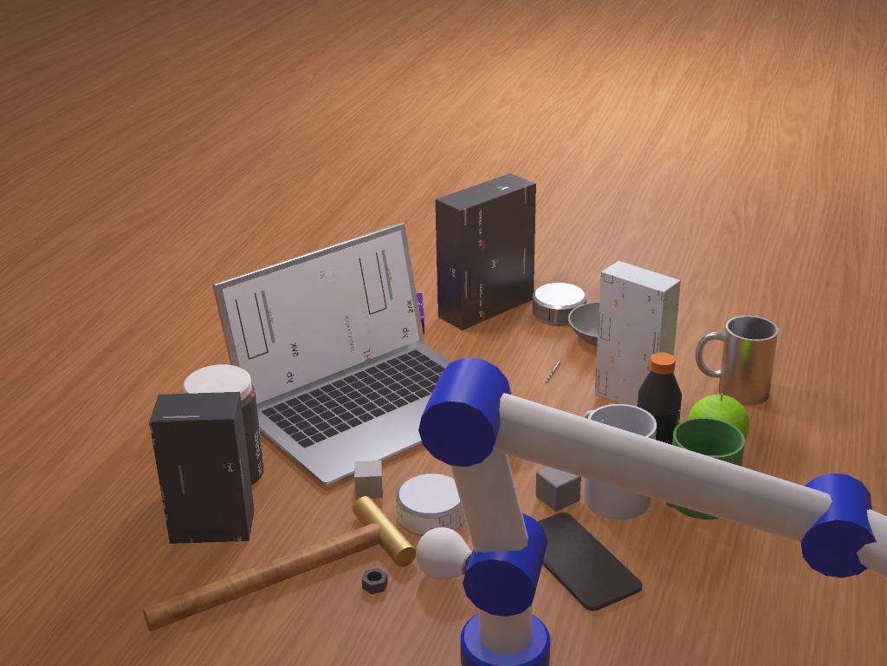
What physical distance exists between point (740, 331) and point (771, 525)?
0.56 meters

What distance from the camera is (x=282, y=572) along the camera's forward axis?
131.1cm

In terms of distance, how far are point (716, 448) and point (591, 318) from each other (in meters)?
0.42

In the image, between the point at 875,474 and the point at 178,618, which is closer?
the point at 178,618

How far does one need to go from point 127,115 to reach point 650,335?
163.9 cm

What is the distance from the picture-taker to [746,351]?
1581 millimetres

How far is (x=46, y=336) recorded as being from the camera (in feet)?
6.00

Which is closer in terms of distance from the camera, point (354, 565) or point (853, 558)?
point (853, 558)

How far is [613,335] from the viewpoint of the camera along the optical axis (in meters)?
1.59

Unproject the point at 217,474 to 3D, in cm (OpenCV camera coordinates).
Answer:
(-25.7, 16.1, 133.8)

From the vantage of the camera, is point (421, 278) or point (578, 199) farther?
point (578, 199)

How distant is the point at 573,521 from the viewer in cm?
139.5

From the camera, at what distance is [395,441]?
153.9cm

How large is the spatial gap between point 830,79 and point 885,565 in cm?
202.8

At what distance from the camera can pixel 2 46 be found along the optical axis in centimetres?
327.0

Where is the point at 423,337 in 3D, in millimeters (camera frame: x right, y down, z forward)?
(-30, 7, 1759)

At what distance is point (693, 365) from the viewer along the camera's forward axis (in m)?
1.72
